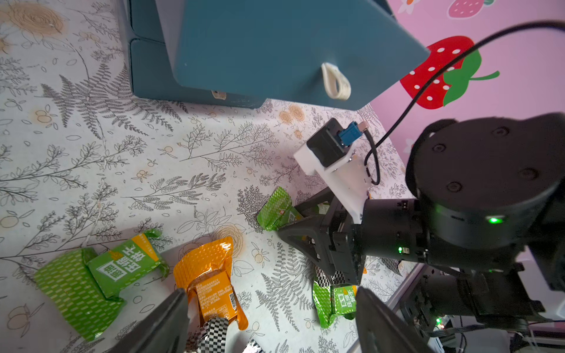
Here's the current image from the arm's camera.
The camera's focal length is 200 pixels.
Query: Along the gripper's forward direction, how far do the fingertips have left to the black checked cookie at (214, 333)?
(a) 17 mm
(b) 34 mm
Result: b
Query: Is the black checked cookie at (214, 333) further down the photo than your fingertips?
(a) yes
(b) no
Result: a
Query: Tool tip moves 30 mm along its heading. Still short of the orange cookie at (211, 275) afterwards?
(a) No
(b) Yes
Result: b
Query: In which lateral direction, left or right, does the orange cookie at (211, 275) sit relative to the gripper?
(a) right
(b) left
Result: b
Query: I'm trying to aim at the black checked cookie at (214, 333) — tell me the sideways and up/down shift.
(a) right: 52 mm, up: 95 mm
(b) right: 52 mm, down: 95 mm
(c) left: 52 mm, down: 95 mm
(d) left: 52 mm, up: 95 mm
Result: c
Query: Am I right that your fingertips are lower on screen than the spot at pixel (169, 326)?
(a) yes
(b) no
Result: b
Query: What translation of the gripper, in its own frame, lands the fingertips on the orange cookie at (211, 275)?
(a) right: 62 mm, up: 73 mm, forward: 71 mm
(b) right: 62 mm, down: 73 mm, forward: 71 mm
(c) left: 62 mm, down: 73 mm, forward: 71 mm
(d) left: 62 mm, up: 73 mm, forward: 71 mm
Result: c
